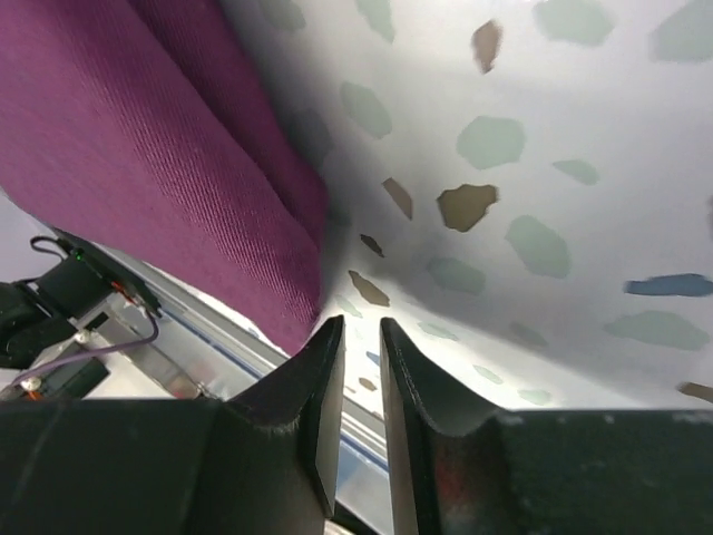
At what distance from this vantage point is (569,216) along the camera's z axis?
9.2 cm

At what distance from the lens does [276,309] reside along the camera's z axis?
114mm

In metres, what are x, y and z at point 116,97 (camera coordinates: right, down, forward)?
(-0.047, -0.033, 0.081)

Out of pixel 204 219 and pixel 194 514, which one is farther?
pixel 204 219

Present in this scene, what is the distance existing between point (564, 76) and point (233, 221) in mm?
69

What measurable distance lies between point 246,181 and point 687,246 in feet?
0.29

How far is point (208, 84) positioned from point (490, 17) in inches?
2.34

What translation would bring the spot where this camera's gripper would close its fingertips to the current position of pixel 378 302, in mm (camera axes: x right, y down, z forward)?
(6, -7, 22)

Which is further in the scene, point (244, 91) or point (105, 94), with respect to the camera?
point (244, 91)

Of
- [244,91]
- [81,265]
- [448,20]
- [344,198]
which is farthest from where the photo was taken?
[81,265]

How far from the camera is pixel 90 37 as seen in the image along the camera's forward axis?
0.08 meters

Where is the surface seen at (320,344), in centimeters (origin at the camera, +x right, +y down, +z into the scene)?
(-1.2, 1.8, 11.3)

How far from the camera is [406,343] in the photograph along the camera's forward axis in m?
0.12

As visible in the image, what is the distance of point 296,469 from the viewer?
6.3cm

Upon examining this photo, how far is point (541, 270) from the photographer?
107 millimetres

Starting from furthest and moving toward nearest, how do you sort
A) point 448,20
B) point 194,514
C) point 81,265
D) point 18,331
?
point 81,265, point 18,331, point 448,20, point 194,514

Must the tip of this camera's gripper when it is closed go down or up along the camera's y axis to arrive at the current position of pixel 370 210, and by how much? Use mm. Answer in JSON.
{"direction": "up", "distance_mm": 37}

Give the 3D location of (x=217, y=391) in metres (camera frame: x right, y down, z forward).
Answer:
(-0.256, 0.203, 0.757)

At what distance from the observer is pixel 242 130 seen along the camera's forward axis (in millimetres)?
100

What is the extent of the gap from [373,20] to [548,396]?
4.82 inches

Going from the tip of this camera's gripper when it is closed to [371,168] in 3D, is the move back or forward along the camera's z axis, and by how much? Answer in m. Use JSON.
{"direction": "back", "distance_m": 0.030}

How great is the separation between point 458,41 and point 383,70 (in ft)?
0.07

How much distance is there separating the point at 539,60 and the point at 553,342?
0.257 ft

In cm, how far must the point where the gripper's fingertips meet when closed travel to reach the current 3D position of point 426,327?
2.7

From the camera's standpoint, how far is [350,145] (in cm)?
11.8

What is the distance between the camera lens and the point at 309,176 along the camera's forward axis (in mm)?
129

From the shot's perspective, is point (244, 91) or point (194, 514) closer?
point (194, 514)
